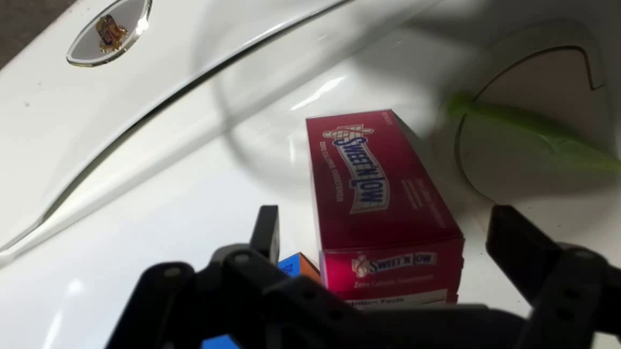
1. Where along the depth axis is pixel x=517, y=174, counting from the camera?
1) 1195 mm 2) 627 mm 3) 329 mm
3
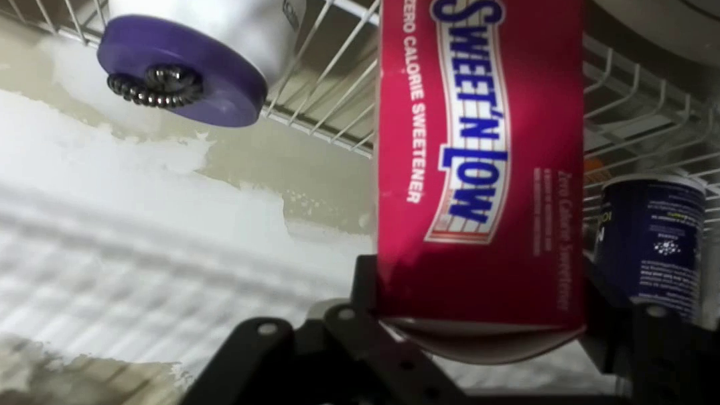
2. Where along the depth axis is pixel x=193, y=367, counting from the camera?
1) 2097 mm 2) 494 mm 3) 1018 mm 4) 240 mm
2
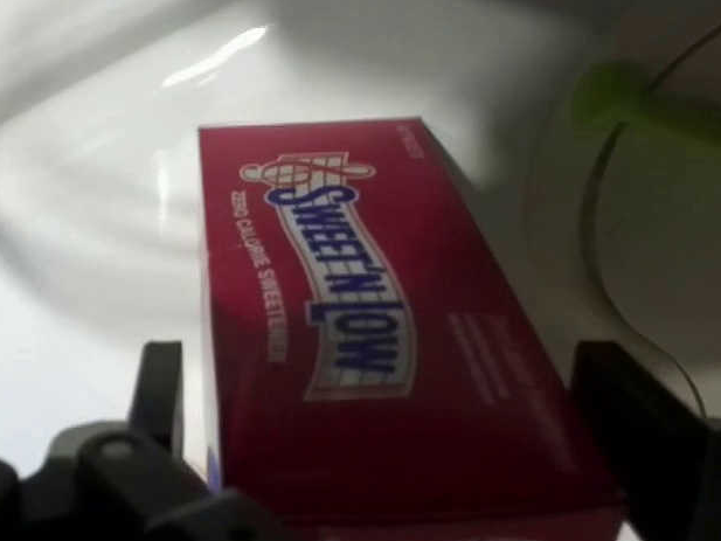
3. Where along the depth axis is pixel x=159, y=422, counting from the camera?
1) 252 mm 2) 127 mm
2
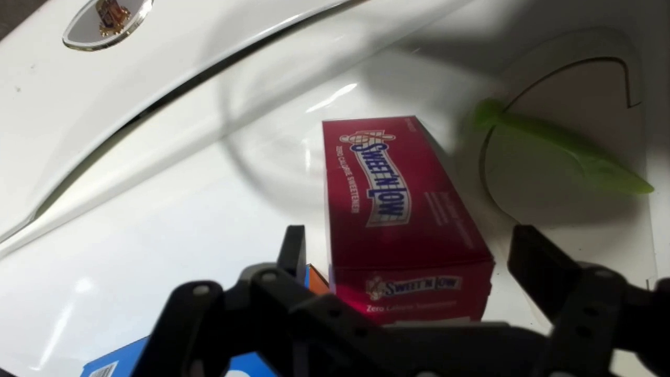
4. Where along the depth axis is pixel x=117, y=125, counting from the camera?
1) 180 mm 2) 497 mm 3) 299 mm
3
